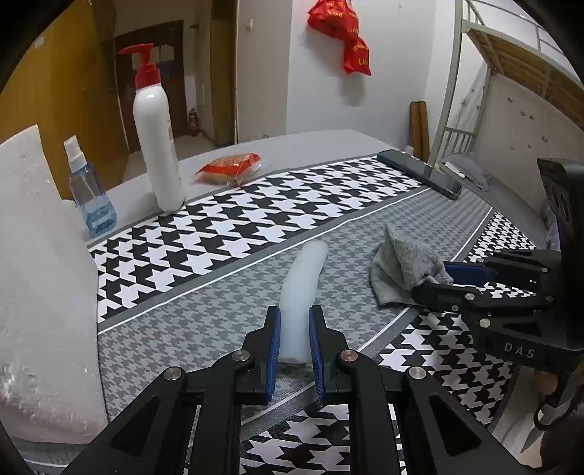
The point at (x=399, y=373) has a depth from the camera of 3 inches.
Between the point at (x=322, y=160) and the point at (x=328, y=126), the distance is 48 inches.
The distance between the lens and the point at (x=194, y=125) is 110 inches.
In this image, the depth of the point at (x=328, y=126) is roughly 52 inches.
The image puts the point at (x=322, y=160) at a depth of 13 inches.
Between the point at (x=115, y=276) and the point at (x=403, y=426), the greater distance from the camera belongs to the point at (x=115, y=276).
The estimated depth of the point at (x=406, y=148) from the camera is 71 inches.
